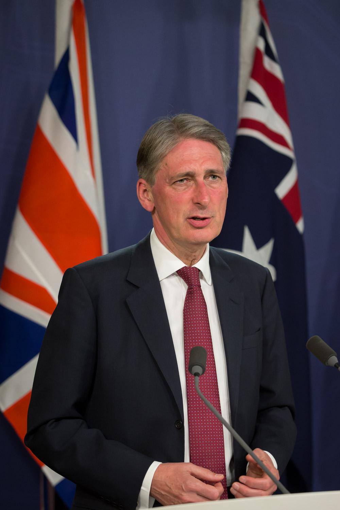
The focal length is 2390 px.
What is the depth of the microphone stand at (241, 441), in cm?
408.2
